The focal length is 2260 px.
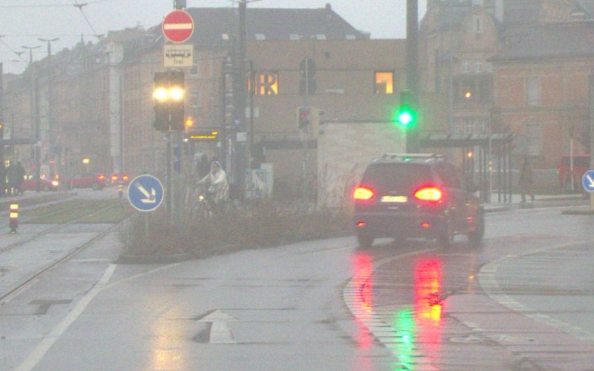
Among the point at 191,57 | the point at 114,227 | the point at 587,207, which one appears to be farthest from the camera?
the point at 587,207

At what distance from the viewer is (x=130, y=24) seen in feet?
136

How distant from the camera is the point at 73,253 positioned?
36958mm

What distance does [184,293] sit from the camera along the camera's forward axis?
122 ft

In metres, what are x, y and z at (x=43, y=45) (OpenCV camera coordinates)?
(-4.16, -2.27, 36.94)

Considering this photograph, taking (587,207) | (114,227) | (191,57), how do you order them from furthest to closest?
(587,207)
(191,57)
(114,227)

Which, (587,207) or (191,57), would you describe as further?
(587,207)

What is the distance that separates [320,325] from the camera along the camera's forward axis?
1460 inches

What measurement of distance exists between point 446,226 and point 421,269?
19.1 feet

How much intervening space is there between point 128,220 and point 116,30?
5457mm

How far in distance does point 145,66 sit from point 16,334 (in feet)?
15.9

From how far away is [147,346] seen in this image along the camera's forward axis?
122 ft

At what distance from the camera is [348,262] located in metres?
37.1

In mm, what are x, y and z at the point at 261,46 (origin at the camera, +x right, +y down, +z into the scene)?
(-658, -2538, 41348)

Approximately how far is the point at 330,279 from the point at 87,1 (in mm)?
7675

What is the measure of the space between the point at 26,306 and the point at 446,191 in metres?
9.66

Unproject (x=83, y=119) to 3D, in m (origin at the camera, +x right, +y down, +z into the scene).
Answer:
(-3.50, -1.08, 37.03)

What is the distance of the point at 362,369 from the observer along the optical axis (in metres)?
37.0

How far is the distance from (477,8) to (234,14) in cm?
445

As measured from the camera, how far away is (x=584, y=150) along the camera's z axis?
210ft

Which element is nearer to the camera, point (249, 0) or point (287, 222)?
point (287, 222)

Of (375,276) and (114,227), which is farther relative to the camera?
(375,276)

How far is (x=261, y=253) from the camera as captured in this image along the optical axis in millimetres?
37208
